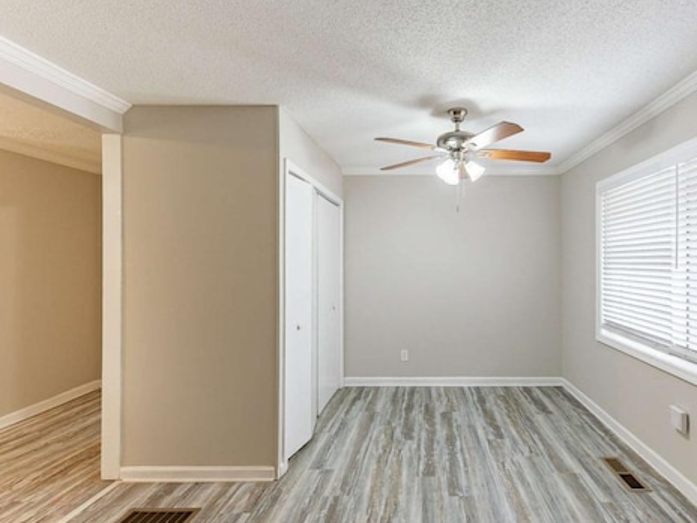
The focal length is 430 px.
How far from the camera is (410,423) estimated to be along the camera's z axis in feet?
12.6

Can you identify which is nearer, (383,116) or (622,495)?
(622,495)

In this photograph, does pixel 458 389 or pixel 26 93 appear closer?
pixel 26 93

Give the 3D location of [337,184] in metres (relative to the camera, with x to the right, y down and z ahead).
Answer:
(-0.10, -0.84, 4.77)

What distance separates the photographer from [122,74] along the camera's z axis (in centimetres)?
260

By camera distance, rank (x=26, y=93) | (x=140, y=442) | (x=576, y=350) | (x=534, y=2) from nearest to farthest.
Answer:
(x=534, y=2), (x=26, y=93), (x=140, y=442), (x=576, y=350)

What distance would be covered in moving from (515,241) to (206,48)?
3.83m

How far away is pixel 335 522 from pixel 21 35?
2.94 m

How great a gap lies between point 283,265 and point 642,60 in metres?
2.45

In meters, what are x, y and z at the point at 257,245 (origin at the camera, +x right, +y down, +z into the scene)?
(-0.60, -0.10, 2.98)

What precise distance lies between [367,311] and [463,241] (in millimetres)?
1395

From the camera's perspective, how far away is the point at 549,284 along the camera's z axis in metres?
4.84

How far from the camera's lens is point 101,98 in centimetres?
288

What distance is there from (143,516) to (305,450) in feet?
3.82

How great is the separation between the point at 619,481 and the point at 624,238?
6.10 ft

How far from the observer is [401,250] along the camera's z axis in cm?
502

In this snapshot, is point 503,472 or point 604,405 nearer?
point 503,472

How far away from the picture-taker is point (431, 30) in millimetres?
1997

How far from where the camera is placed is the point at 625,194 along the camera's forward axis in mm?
3365

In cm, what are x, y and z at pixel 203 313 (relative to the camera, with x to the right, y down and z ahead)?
(-96, 35, 300)

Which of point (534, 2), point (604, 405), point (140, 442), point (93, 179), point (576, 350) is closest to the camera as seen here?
point (534, 2)

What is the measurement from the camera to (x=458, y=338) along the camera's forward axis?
194 inches

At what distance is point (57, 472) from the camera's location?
3153 millimetres
